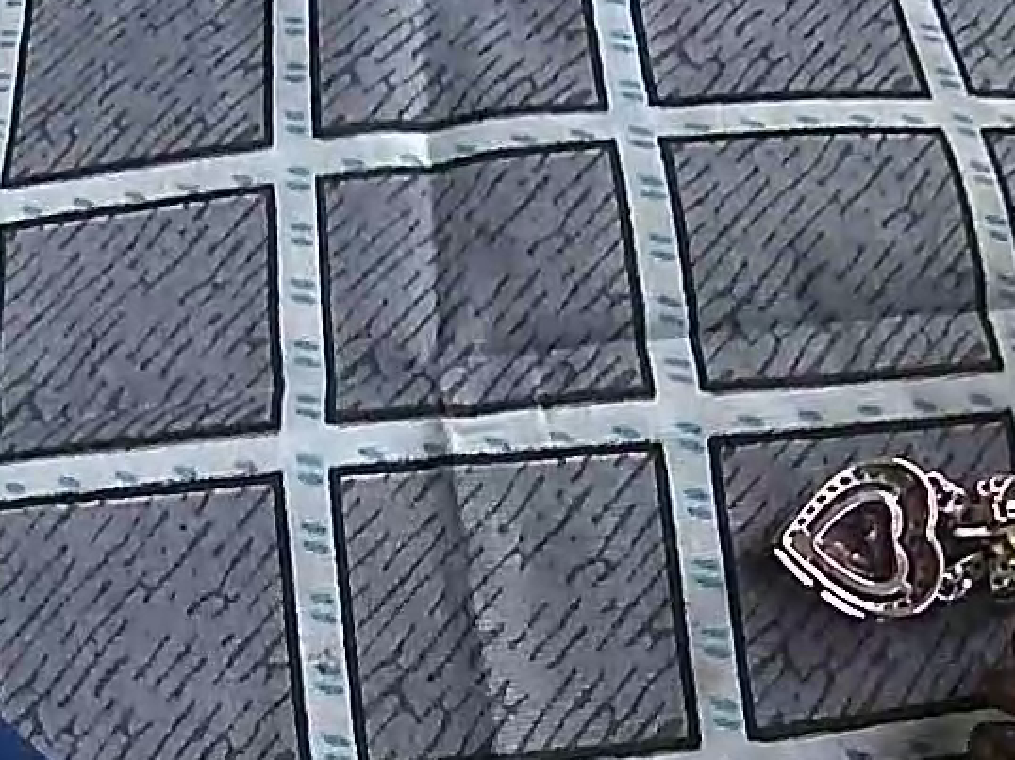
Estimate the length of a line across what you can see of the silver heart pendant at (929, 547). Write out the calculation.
Real span ≈ 1.6 cm
Edges: (925, 613), (935, 470)
Apparent span = sqrt((935 - 925)^2 + (613 - 470)^2) = 143 px
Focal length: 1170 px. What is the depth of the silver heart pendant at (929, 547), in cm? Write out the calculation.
Depth = focal length * real span / apparent span = 1170 * 1.6 / 143 = 13.1 cm
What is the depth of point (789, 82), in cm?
14.3
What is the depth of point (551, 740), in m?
0.12
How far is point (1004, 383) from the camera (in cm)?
13.4
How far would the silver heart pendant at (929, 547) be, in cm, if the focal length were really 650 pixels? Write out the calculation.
Depth = focal length * real span / apparent span = 650 * 1.6 / 143 = 7.3 cm
